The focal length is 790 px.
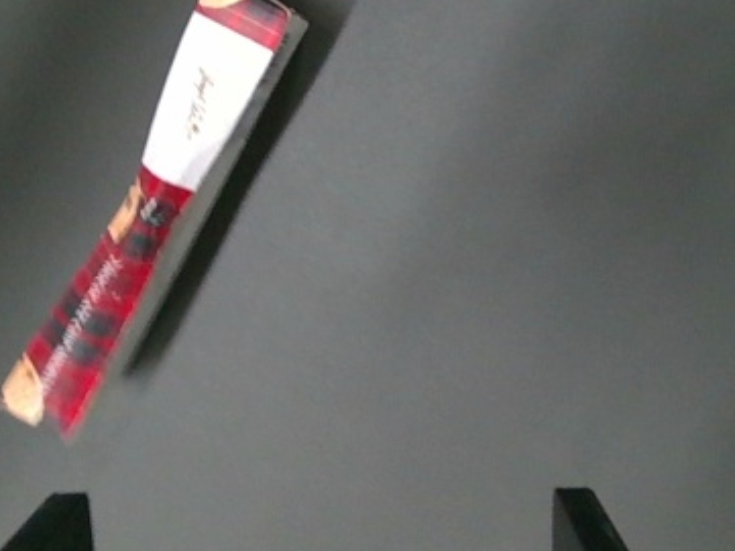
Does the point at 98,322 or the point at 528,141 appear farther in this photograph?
the point at 528,141

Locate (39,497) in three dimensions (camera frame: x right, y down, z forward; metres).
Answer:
(-0.203, 0.137, 0.495)

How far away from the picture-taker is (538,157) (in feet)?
1.391

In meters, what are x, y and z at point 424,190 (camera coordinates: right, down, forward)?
(0.031, -0.047, 0.433)

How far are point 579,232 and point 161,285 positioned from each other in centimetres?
22.8

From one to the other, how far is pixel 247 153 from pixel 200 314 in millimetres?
98

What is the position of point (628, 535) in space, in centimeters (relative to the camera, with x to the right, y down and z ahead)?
(15.4, 15.4, 47.1)

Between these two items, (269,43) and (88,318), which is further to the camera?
(88,318)

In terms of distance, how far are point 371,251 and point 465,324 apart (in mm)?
67

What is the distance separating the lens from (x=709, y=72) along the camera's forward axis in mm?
407

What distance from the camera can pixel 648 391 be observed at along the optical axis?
450 mm

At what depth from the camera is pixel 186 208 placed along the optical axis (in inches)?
14.68

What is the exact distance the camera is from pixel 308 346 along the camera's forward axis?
0.459 m

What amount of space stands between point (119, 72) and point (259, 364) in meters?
0.183

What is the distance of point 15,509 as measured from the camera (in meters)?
0.498

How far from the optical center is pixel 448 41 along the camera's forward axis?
1.357ft

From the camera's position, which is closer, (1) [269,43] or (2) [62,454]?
(1) [269,43]

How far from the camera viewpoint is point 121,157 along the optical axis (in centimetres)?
44.1

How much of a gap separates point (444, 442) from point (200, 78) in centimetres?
25.0

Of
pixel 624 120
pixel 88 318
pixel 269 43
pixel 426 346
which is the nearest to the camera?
pixel 269 43

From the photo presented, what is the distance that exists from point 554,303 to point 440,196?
0.289 ft

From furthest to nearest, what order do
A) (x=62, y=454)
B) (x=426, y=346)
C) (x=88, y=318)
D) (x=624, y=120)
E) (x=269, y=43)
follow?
(x=62, y=454) > (x=426, y=346) > (x=624, y=120) > (x=88, y=318) > (x=269, y=43)

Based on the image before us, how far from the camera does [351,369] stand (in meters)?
0.460
